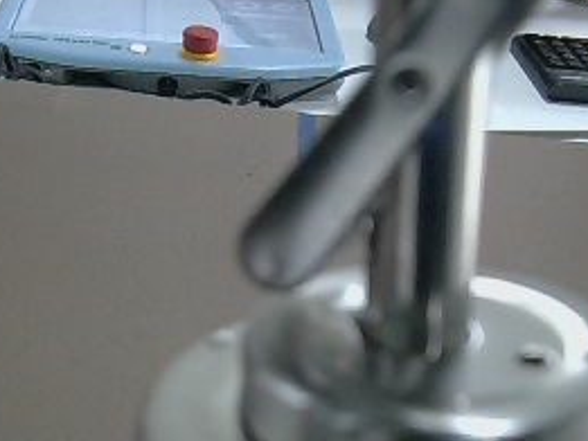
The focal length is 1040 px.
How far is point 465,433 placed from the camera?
0.153 metres

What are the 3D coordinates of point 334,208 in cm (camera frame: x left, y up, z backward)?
(-0.6, 0.2, -15.5)

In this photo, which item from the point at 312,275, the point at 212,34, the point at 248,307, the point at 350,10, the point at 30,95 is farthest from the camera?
the point at 350,10

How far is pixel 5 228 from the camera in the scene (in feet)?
1.501

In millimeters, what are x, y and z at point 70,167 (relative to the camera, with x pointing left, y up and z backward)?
(109, 25, -515)

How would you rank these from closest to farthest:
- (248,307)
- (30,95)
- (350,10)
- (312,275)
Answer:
(312,275) → (248,307) → (30,95) → (350,10)

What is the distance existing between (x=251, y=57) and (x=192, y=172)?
36.7 centimetres

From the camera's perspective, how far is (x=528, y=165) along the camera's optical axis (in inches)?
22.99

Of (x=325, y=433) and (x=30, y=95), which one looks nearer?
(x=325, y=433)

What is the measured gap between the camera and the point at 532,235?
512mm

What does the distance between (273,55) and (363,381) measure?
74.3 centimetres

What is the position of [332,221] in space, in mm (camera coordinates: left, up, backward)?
(-6, 0, -155)

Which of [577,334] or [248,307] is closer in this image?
[577,334]

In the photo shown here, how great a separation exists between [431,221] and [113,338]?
0.248 meters

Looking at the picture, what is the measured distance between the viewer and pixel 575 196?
1.824 ft

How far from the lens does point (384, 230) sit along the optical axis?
0.172m

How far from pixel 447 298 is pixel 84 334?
0.816ft

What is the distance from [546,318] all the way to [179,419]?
6.9 cm

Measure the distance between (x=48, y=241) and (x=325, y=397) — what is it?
0.311 metres

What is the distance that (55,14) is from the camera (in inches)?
36.25

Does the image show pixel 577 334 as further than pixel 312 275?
Yes

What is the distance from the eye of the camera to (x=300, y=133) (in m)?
0.581

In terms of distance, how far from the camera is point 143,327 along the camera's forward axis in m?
0.403
